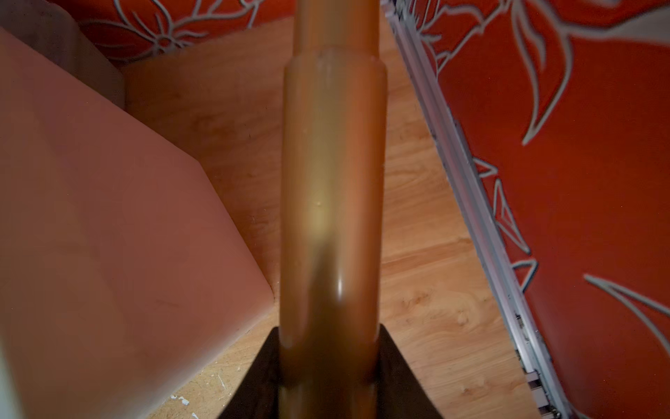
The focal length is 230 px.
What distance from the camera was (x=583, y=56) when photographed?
0.22m

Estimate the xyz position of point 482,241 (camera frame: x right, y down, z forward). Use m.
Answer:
(0.246, 0.054, 0.374)

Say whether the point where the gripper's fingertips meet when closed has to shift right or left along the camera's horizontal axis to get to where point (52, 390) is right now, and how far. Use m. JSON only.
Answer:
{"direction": "left", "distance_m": 0.101}

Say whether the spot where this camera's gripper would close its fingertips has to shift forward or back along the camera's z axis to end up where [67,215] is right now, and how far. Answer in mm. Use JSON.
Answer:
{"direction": "forward", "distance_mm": 31}

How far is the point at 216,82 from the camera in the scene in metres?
0.42

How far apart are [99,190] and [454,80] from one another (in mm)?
472

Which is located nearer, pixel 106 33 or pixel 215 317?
pixel 215 317

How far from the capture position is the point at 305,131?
0.07m

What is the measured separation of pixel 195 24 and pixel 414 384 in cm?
56.4

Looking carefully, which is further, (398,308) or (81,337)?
(398,308)

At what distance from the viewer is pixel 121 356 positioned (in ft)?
0.36

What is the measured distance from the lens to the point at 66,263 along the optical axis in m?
0.11

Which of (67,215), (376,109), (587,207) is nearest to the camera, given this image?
(376,109)

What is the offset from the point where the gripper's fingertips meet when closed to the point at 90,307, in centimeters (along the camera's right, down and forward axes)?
(-11.4, -0.5, 1.6)

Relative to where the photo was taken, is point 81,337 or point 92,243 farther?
point 92,243

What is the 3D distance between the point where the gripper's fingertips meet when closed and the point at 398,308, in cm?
27.4

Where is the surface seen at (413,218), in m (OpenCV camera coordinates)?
(0.130, 0.018, 0.359)

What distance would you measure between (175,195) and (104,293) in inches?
5.75

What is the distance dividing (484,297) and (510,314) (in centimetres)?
6.3

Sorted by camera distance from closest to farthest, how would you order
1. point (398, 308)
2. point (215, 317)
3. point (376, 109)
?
1. point (376, 109)
2. point (215, 317)
3. point (398, 308)

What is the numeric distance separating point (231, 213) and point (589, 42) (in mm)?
445

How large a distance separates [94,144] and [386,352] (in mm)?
239

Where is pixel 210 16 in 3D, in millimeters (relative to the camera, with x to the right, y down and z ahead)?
(-210, -313, 417)

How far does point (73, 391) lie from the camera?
0.09 metres

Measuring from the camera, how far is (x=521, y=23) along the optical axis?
265mm

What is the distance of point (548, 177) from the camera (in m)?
0.28

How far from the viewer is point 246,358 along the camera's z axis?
0.33 metres
